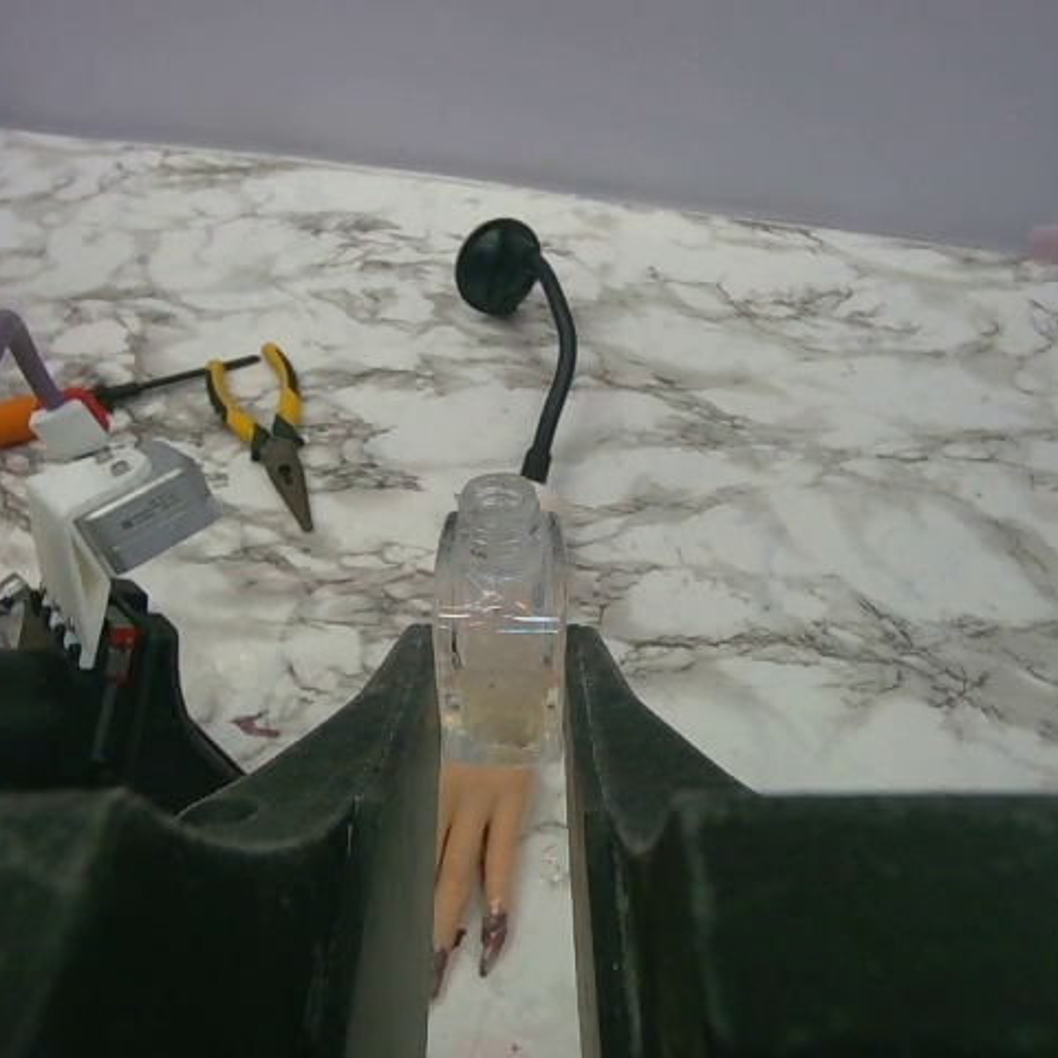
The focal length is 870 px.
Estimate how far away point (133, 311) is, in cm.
64.1
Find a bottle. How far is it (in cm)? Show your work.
Location: (499, 605)
Edge pixels: (494, 766), (503, 475)
Apparent size = sqrt((503 - 494)^2 + (766 - 475)^2) = 291 px
Actual size ≈ 4.7 cm
Depth = focal length * actual size / apparent size = 870 * 4.7 / 291 = 14.1 cm
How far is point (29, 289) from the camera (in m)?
0.66
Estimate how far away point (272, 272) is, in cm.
66.7
